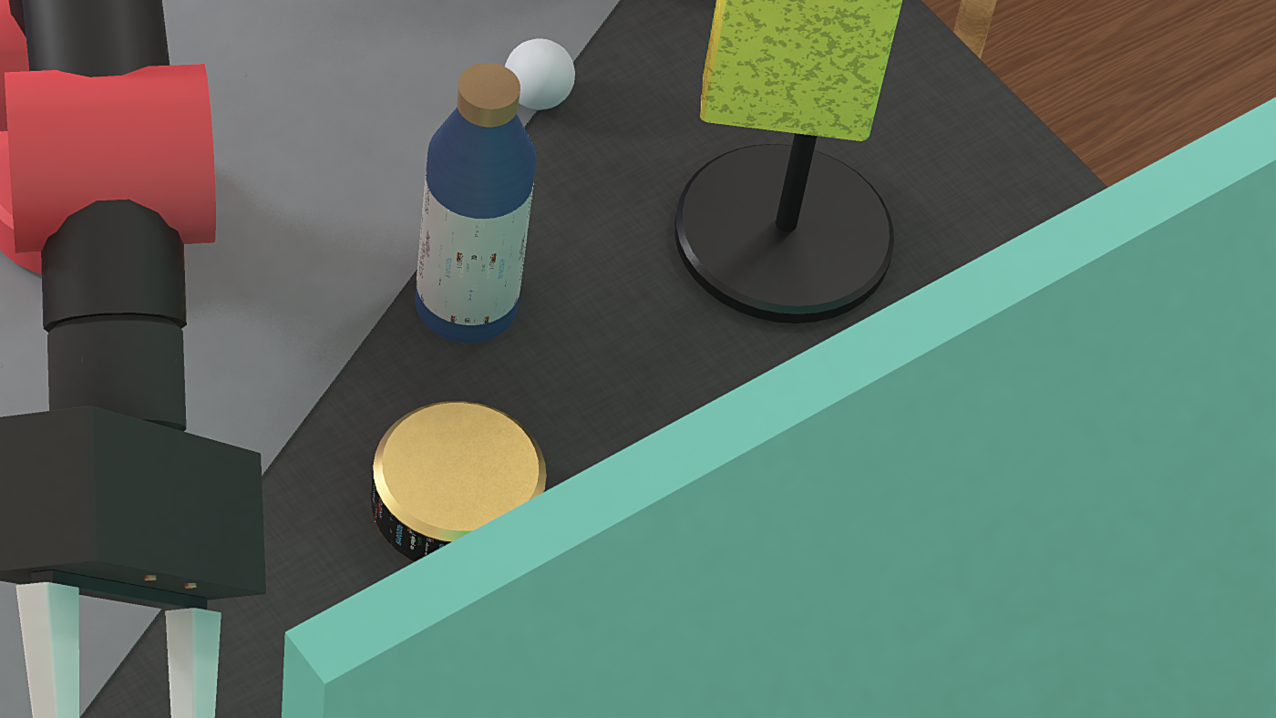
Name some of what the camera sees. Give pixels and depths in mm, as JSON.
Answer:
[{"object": "can", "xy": [451, 474], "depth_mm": 1624}]

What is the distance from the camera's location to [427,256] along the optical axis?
1682 millimetres

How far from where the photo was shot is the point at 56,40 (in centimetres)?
134.8

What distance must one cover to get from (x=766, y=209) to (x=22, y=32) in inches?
16.19

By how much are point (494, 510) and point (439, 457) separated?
0.040 m

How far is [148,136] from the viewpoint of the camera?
132.3 centimetres

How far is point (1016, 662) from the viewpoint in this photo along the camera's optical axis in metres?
1.265

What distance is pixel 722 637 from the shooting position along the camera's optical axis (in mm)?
1066

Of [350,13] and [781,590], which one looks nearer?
[781,590]

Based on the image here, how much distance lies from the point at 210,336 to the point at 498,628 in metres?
0.771

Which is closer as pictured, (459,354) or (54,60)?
(54,60)

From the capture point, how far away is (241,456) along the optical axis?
1.374m

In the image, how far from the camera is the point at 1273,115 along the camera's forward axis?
3.547 ft

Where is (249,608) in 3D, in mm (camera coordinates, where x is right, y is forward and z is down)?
(-188, 1607, 120)

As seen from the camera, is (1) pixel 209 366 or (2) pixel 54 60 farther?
(1) pixel 209 366

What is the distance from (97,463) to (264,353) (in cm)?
44.4

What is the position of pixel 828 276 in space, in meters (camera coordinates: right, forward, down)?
(0.100, 1.753, -0.043)

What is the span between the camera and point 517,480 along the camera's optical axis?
1.626 m
